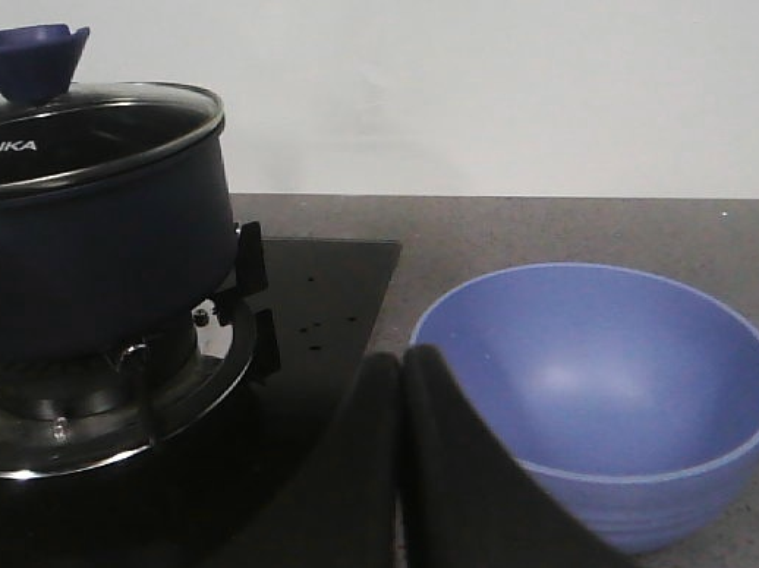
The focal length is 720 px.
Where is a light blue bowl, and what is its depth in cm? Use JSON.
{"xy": [604, 390], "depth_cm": 36.4}
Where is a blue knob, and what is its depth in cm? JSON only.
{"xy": [24, 60], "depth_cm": 34.0}
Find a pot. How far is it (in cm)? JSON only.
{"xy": [71, 245], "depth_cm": 31.0}
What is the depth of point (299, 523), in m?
0.069
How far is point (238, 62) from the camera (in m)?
0.618
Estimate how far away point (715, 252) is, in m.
0.521
